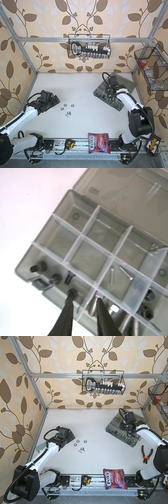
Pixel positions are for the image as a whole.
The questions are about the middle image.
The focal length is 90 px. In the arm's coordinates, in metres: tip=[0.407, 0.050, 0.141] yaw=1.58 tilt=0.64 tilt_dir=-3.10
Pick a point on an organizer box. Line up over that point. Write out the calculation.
Organizer box: at (30, 255)
Spot straight below the gripper: (84, 282)
Error right in the image: about -0.112 m
Error up in the image: about 0.056 m
Image right, in the arm's axes = (cos(yaw), sin(yaw)) = (cos(1.58), sin(1.58)) = (-0.009, 1.000)
Image up, in the arm's axes = (-sin(yaw), cos(yaw)) = (-1.000, -0.009)
Move = error right * image right + error up * image up = -0.112 * (-0.009, 1.000) + 0.056 * (-1.000, -0.009) = (-0.055, -0.113) m
New position = tip + move = (0.407, 0.050) + (-0.055, -0.113) = (0.352, -0.063) m
Length of the move = sqrt((-0.055)^2 + (-0.113)^2) = 0.126 m
Lined up before the move (within 0.02 m)? 0.126 >= 0.02, so no
